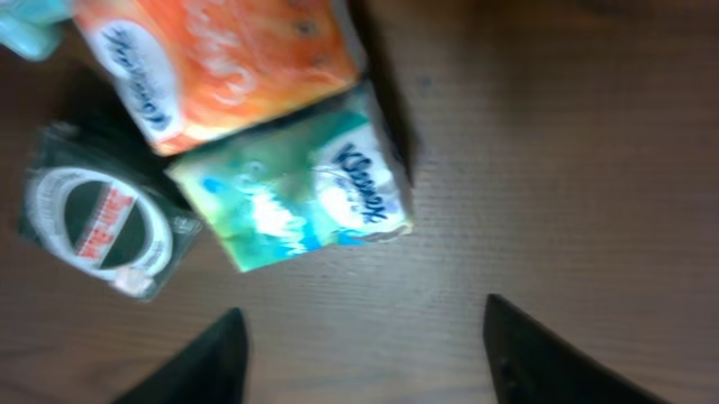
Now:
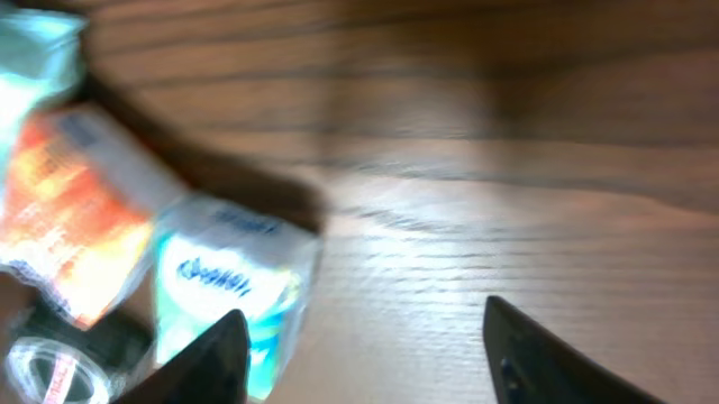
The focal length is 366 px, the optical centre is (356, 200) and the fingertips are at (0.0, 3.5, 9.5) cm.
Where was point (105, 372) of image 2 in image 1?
[166, 213]
